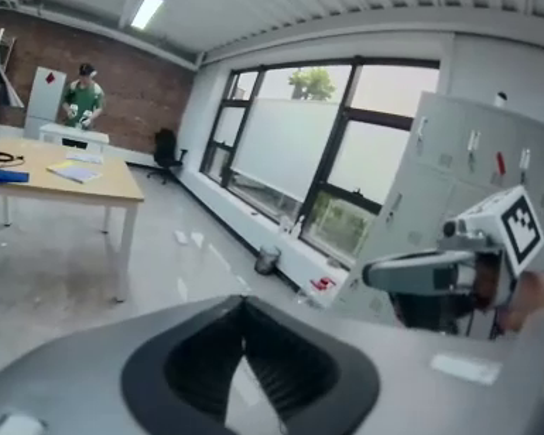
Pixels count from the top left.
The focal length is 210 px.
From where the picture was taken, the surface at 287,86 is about 2.7 m away.
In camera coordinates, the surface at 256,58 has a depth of 2.8 m.
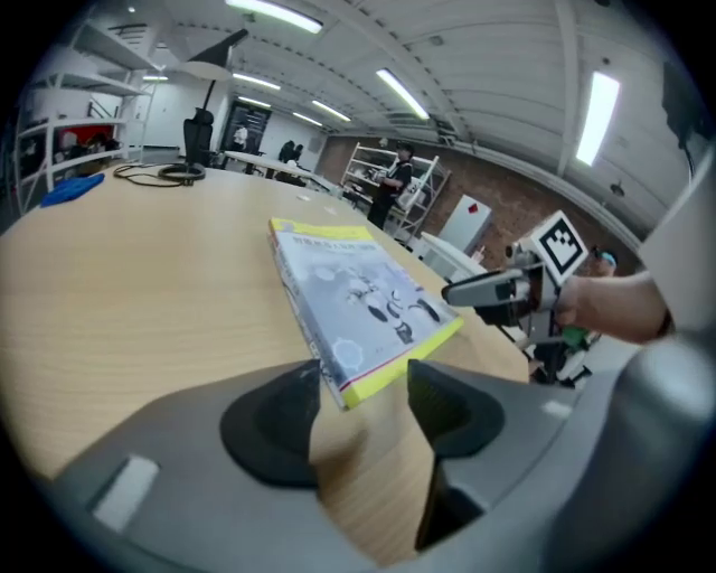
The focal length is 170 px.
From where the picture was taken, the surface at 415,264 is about 0.4 m away.
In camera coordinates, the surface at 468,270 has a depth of 1.0 m.
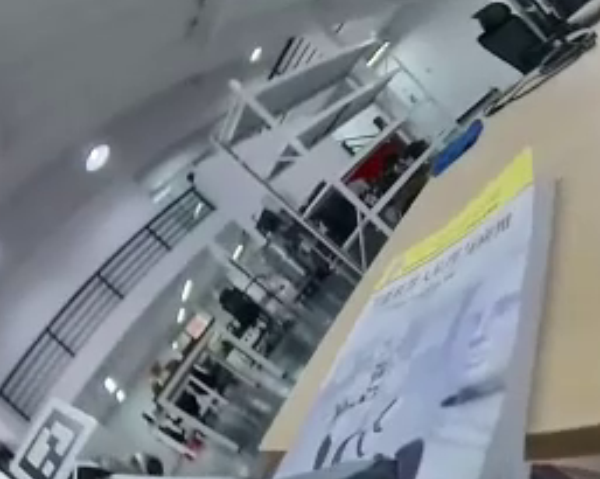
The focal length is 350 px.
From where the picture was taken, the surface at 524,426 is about 0.1 m away.
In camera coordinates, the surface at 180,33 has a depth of 3.0 m.
